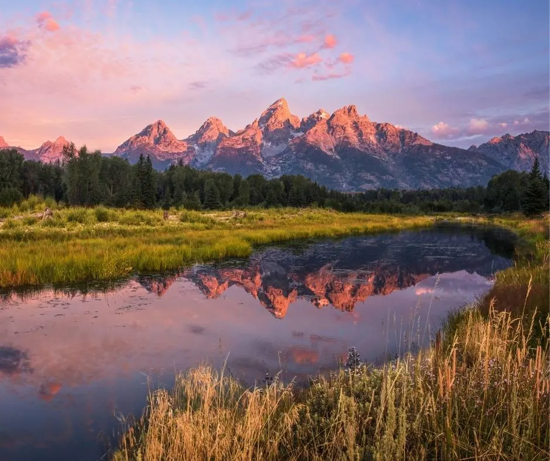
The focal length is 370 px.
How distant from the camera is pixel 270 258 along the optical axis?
28203 millimetres

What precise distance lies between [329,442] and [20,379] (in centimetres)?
778

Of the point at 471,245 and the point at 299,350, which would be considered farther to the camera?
the point at 471,245

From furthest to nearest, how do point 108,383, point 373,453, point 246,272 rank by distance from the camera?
point 246,272
point 108,383
point 373,453

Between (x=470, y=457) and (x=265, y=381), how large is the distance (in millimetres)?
5112

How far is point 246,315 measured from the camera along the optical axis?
14.5 meters

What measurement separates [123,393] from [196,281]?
1179 cm

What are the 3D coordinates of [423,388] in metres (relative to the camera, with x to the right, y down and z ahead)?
(2.51, 2.67, 6.30)

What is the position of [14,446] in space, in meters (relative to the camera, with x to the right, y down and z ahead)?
(-4.50, 3.74, 6.46)

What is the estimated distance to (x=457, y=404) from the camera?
18.1 ft

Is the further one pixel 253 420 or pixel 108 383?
pixel 108 383

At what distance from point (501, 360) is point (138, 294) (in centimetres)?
1430

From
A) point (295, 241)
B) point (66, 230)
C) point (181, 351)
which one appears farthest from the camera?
point (295, 241)

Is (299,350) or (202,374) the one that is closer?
(202,374)

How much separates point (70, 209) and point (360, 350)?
34944mm

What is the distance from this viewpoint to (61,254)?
20.6 metres

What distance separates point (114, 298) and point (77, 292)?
6.88ft

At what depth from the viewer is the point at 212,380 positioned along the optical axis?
25.8 feet

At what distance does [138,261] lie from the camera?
2198cm

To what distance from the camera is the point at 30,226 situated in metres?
28.5

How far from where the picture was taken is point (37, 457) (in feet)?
20.5

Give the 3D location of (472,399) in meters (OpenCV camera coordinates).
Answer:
(3.08, 2.64, 5.81)

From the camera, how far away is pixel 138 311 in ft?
47.1
